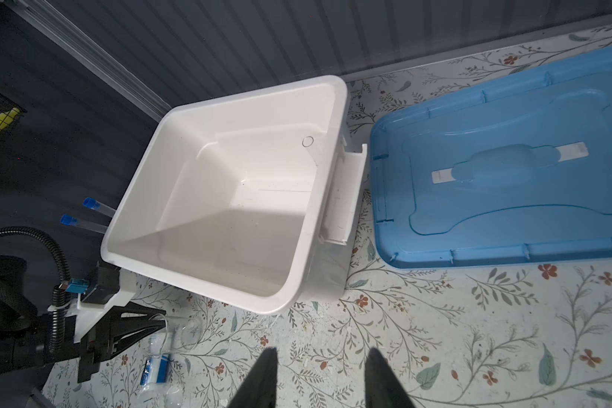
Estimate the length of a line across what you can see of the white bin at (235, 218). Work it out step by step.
Actual span ≈ 23.1 cm
Edge pixels: (212, 298), (282, 85)
Span in the image = sqrt((282 - 212)^2 + (298 - 85)^2) = 224 px
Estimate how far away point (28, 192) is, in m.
0.561
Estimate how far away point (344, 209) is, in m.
0.227
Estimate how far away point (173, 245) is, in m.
0.418
